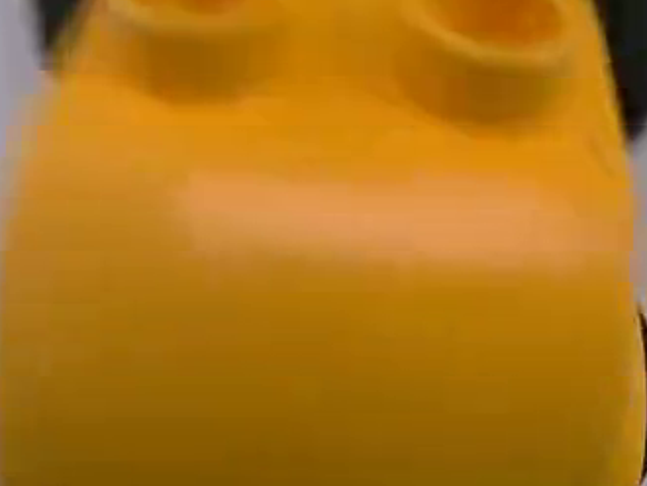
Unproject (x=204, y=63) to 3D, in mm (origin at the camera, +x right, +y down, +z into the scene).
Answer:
(-6, -9, 40)

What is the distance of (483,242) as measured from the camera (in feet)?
0.114

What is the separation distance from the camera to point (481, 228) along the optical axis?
3.5 cm

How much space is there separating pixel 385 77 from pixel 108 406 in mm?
22

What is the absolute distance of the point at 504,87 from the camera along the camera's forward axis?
3.8 centimetres

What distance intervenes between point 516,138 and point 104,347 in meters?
0.022

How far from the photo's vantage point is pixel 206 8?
0.146 feet

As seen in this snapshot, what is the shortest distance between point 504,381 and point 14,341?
0.023m

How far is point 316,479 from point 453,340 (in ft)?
0.033

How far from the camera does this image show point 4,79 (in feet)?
0.601

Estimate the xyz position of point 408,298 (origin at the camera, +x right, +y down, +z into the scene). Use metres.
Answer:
(0.004, 0.003, 0.035)

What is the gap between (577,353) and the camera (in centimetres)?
3.5

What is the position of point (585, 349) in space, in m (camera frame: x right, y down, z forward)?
(0.012, 0.005, 0.035)

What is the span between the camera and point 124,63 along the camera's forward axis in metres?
0.041

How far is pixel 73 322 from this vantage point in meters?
0.037

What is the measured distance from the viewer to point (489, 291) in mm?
35
